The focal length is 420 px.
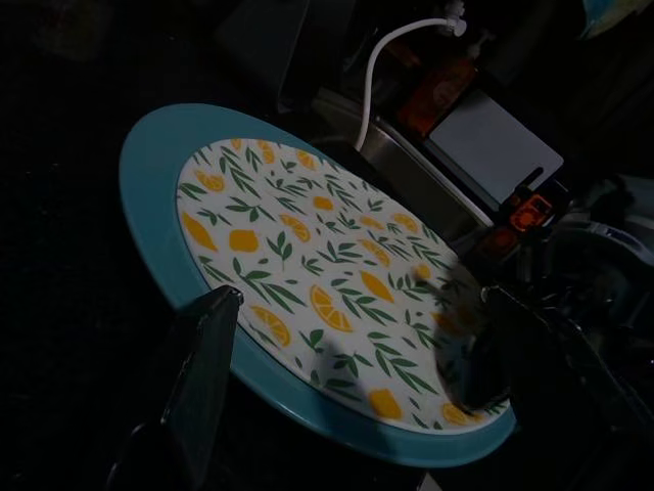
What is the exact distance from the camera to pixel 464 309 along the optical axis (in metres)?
0.243

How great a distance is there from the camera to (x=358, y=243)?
24.1cm

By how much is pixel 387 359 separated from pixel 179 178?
4.25 inches

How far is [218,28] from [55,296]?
29.1 cm

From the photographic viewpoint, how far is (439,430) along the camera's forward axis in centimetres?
14.5

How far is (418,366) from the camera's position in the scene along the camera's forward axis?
0.174 metres

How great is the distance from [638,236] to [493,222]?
20.66 inches

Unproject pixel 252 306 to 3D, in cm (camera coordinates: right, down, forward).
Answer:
(-2.6, 2.1, 13.8)

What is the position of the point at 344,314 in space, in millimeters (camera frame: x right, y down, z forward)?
(6, 31, 178)

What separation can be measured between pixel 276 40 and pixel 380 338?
0.263 meters

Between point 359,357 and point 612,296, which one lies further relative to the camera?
point 612,296

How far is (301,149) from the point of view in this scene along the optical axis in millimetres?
269

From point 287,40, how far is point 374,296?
0.764 feet

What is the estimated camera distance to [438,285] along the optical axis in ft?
0.827

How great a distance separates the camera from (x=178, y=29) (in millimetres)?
362

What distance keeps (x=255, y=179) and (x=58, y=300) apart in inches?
4.46

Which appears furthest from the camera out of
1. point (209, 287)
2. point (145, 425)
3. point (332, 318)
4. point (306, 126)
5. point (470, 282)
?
point (306, 126)

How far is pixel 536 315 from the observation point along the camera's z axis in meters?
0.087

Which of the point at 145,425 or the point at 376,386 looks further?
the point at 376,386

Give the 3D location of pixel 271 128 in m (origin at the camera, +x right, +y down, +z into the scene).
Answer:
(-0.037, -0.072, 0.259)

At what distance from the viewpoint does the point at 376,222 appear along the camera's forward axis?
280 mm

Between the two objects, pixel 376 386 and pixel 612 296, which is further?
pixel 612 296

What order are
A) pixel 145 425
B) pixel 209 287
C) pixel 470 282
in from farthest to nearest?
1. pixel 470 282
2. pixel 209 287
3. pixel 145 425
